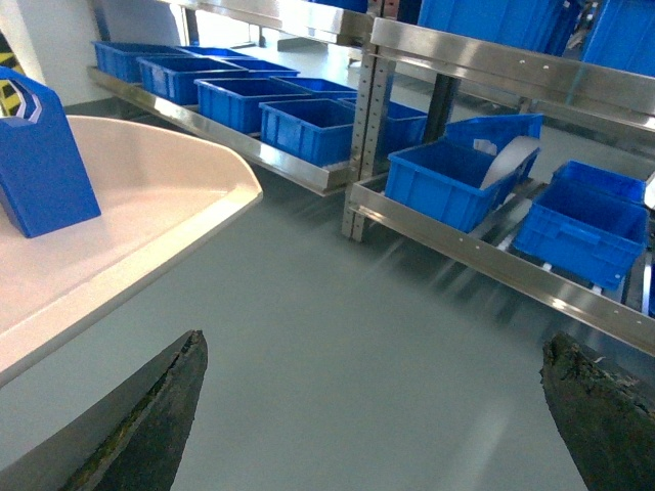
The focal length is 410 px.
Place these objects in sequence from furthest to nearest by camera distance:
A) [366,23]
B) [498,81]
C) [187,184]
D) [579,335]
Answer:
[579,335]
[366,23]
[498,81]
[187,184]

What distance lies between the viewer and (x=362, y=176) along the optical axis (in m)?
1.594

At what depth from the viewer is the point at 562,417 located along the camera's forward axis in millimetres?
88

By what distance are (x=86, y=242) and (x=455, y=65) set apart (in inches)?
42.85

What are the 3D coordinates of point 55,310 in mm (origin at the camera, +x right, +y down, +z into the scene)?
(-124, 24, 182)

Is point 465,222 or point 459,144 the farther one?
point 459,144

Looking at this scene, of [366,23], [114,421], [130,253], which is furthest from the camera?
[366,23]

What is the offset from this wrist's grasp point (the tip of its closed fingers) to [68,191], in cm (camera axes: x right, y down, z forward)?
(-17.6, -6.3, 15.6)

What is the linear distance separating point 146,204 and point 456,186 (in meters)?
1.108

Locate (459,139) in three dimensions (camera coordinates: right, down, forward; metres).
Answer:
(0.529, -0.489, 1.720)

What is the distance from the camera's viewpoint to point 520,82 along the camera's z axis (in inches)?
39.65

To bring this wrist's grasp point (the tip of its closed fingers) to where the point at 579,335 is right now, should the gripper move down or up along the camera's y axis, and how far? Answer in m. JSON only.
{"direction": "down", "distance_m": 0.270}

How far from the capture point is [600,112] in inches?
36.51

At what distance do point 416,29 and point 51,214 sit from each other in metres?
1.110

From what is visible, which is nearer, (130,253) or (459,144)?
(130,253)

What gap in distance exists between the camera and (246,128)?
5.824ft

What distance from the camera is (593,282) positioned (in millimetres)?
1245

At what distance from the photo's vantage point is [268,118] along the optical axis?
165.2cm

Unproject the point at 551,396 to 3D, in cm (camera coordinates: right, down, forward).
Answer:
(5.2, 3.4, 9.8)

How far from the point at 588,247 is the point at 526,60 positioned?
57.3cm

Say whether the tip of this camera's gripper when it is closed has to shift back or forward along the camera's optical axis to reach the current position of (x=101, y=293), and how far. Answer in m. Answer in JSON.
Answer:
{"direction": "forward", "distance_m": 0.095}

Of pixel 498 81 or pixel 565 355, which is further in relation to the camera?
pixel 498 81

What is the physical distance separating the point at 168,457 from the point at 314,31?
1.443 meters

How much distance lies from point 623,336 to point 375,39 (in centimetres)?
110.1

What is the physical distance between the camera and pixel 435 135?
6.567ft

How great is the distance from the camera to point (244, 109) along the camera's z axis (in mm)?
1724

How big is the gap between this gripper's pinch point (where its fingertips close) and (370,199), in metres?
1.385
